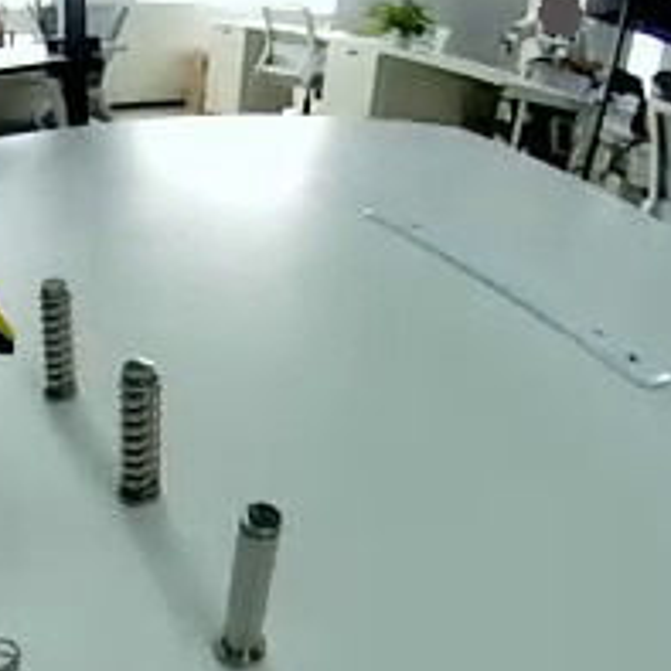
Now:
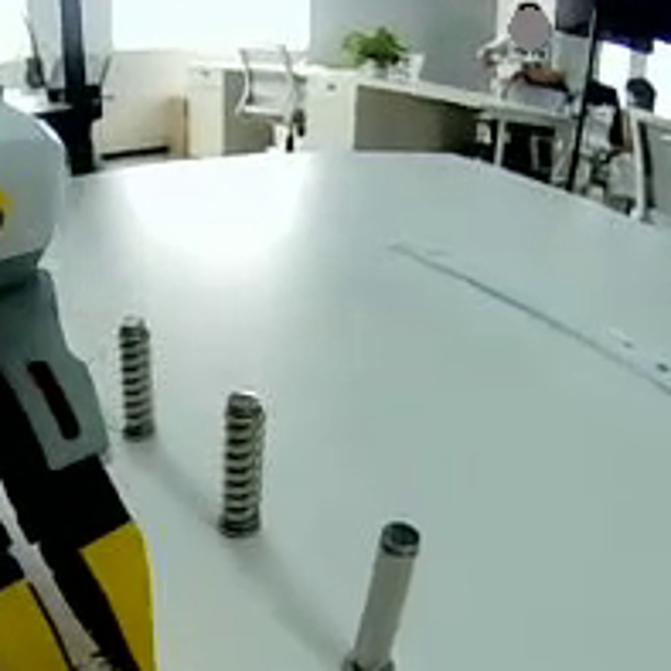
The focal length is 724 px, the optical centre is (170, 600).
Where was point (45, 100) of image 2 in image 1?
[46, 50]
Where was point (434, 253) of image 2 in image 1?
[414, 225]
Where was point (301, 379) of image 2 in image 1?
[241, 346]
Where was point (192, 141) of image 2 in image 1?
[208, 97]
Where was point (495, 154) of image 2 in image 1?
[513, 133]
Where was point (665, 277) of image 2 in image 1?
[667, 274]
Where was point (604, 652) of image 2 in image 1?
[510, 655]
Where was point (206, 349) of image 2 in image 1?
[150, 309]
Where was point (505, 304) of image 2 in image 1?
[479, 282]
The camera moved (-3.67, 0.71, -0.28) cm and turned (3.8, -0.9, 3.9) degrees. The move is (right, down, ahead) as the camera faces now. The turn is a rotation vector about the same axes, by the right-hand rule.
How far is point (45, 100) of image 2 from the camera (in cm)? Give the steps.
In image 1: (46, 50)
Lens distortion: too large to triangulate
Depth ≈ 91.6 cm
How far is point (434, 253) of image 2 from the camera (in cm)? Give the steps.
In image 1: (414, 225)
Lens distortion: too large to triangulate
Depth ≈ 56.2 cm
